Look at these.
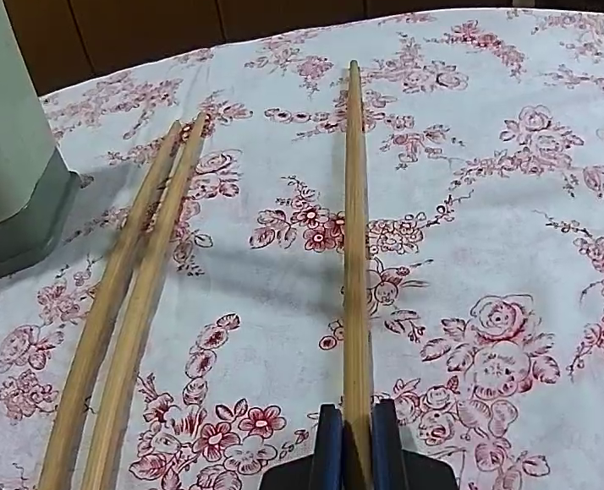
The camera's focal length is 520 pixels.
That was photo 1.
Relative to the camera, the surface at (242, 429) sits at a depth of 13.2 centimeters.
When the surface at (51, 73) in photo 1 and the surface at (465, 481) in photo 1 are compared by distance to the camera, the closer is the surface at (465, 481) in photo 1.
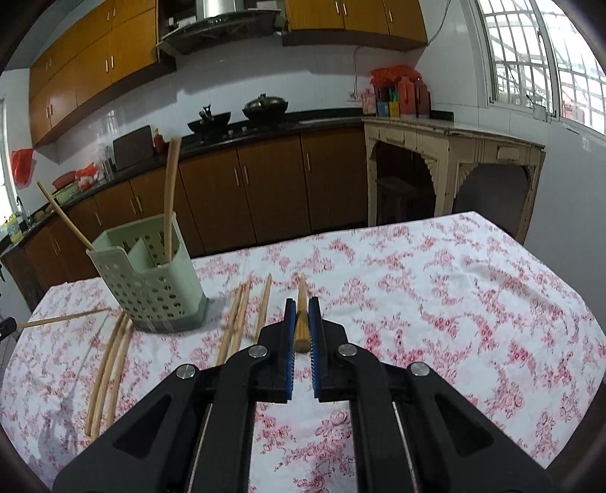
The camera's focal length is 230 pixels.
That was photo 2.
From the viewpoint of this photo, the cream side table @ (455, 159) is 63.1 centimeters away.
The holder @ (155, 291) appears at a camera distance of 23.7 centimeters.
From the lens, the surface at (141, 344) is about 25.2 centimeters away.
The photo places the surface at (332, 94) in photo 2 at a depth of 163.2 centimeters.
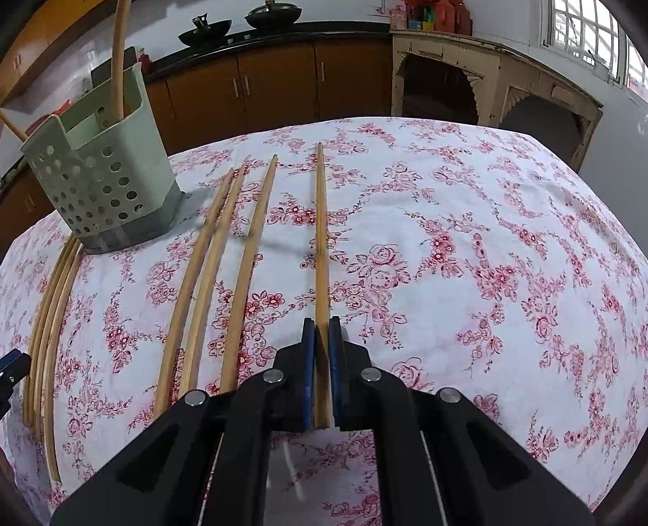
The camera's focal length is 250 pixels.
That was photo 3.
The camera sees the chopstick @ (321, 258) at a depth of 16.2 centimeters.
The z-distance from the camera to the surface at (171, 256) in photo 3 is 17.1 centimeters.
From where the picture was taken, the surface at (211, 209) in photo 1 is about 20.1 centimeters away.
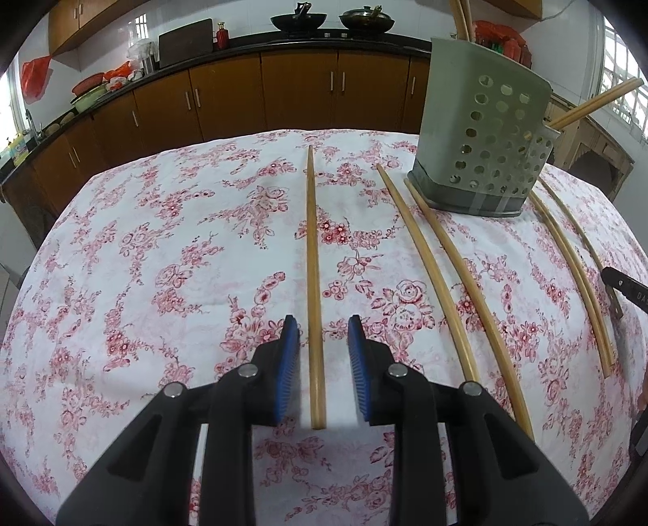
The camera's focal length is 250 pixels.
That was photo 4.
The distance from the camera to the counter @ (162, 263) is 15.7 centimeters.
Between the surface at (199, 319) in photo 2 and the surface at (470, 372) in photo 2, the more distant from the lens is the surface at (199, 319) in photo 2.
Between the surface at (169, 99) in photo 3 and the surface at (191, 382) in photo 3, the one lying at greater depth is the surface at (169, 99) in photo 3.
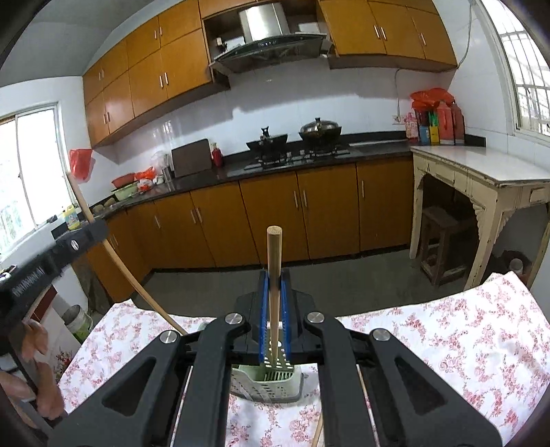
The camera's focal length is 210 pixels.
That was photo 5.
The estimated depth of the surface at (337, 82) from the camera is 145.6 centimeters.
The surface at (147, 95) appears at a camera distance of 132.2 centimeters.
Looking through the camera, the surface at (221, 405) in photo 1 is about 13.9 centimeters away.
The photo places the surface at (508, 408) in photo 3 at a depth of 9.3 centimeters.
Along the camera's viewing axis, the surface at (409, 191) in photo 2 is 105.7 centimeters out.
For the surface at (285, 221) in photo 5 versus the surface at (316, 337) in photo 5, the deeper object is the surface at (285, 221) in photo 5.
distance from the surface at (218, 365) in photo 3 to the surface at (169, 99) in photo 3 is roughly 140.8 centimeters
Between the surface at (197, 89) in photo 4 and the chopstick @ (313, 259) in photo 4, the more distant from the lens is the surface at (197, 89) in photo 4.
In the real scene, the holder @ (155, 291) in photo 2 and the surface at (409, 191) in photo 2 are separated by 113.3 centimeters, point to point.
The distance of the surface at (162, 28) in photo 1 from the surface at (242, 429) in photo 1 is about 135.4 centimeters.
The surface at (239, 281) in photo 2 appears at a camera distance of 35.6 centimeters.
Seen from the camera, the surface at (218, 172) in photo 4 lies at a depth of 23.4 centimeters.
